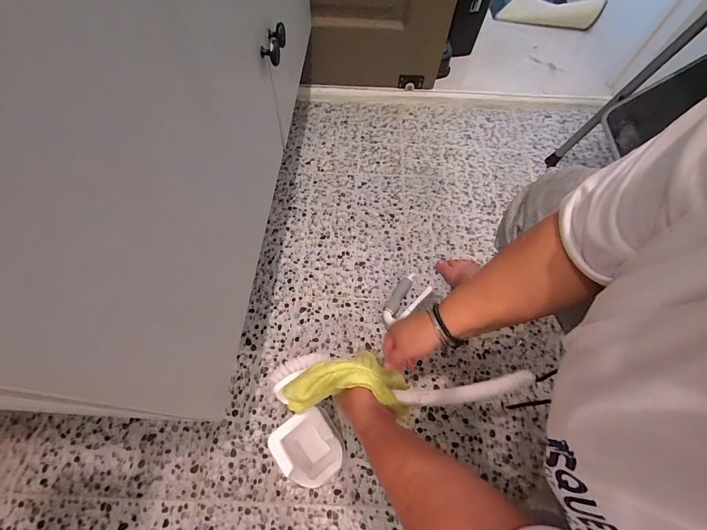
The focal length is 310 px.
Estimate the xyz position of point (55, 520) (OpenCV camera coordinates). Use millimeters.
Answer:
(-513, 440, 534)

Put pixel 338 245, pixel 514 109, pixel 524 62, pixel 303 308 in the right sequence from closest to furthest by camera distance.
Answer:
pixel 303 308 < pixel 338 245 < pixel 514 109 < pixel 524 62

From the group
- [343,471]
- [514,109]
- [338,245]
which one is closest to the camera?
[343,471]

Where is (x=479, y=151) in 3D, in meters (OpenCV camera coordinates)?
(0.390, -0.352, 0.961)

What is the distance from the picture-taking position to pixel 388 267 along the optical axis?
781mm

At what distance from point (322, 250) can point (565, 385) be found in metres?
0.632

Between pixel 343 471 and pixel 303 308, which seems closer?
pixel 343 471

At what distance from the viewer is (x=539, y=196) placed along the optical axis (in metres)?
0.424

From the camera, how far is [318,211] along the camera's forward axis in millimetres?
858

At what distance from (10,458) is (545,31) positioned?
1967 mm

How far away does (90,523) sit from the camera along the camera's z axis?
53.4cm

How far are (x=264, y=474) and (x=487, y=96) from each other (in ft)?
4.027

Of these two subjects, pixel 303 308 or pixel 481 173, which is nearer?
pixel 303 308

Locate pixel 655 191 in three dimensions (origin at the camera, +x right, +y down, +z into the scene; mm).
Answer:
(210, -51, 216)

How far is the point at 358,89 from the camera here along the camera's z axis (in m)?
1.039

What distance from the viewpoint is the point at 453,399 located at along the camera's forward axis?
0.408 m

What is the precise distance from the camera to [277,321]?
0.713m

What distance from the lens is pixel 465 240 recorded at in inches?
32.36

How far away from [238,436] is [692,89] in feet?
3.758

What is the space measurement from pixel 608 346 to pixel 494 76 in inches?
49.11

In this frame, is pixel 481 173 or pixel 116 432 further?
pixel 481 173

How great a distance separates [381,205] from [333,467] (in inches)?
24.51

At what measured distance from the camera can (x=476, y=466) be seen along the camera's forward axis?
59.0 centimetres
